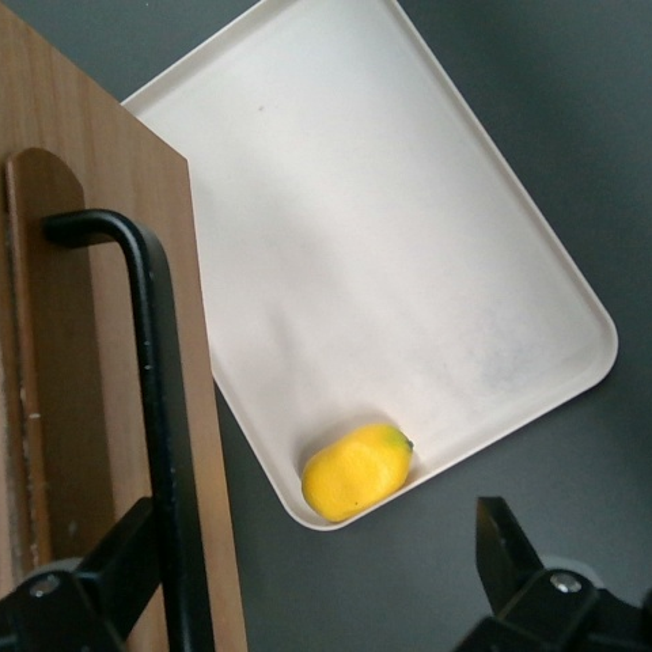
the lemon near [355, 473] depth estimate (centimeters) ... 34.6
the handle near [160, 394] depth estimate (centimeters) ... 13.6
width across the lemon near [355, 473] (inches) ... 1.9
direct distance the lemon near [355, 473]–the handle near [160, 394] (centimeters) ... 23.0
